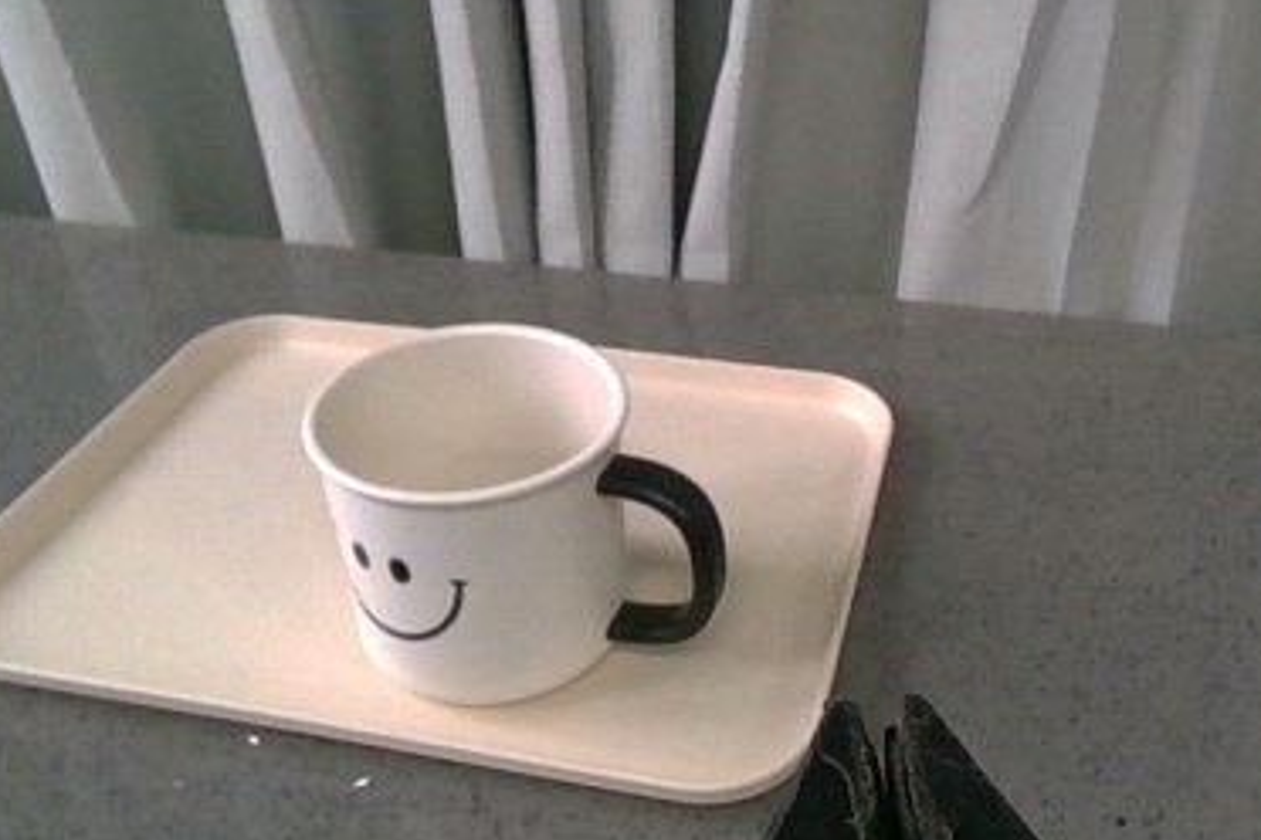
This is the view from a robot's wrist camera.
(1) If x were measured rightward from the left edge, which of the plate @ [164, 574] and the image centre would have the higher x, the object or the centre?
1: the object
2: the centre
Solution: 2
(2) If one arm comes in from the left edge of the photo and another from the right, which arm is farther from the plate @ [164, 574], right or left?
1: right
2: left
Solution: 1
